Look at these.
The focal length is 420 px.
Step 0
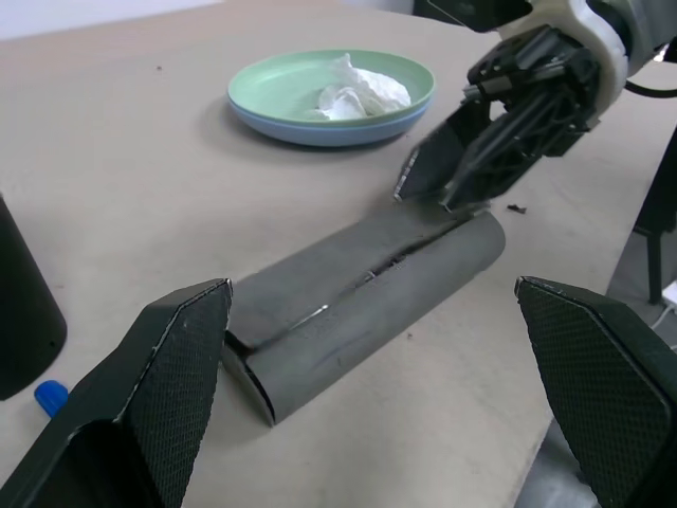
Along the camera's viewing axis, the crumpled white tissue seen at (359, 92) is 33.2 centimetres out.
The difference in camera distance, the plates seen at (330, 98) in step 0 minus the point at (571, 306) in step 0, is 24.9 centimetres.
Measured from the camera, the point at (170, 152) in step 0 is 31.7 centimetres away.
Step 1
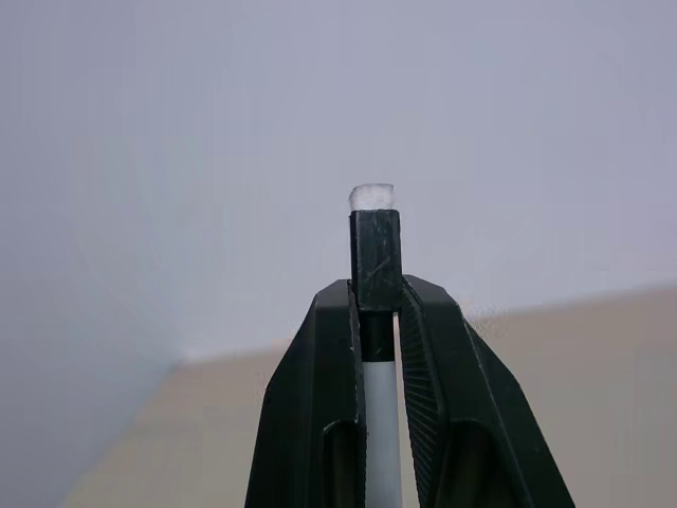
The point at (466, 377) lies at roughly 6.5 centimetres from the camera.
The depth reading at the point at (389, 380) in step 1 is 9.1 centimetres.
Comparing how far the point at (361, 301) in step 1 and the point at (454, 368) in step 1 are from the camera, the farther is the point at (361, 301) in step 1.
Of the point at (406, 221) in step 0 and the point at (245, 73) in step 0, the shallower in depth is the point at (406, 221) in step 0.
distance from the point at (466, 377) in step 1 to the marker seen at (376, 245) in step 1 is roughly 3.9 centimetres
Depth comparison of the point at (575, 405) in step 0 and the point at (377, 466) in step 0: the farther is the point at (377, 466) in step 0.
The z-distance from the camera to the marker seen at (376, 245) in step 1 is 9.5 centimetres.
